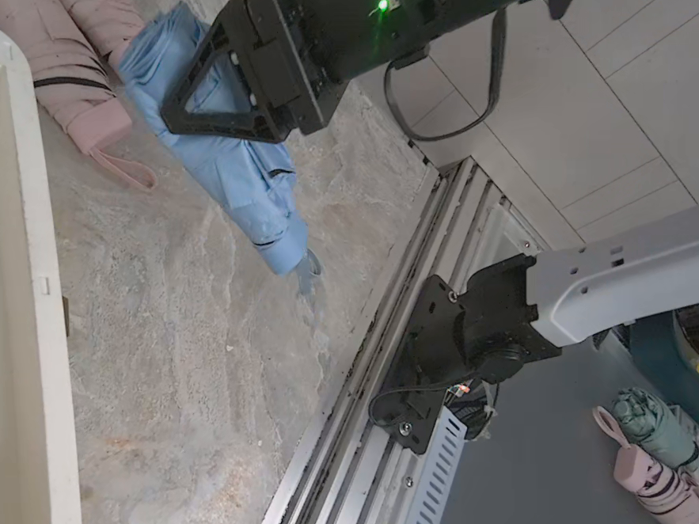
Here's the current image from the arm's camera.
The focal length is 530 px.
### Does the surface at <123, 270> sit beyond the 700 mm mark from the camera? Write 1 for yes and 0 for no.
0

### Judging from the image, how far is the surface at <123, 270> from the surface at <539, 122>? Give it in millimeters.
Best guess: 554 mm.

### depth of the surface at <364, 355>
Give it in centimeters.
Around 56.0 cm.

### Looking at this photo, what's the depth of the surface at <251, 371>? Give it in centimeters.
Its depth is about 46.5 cm.

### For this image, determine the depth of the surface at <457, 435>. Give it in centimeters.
About 59.6 cm from the camera.

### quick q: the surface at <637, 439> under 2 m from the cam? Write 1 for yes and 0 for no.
1

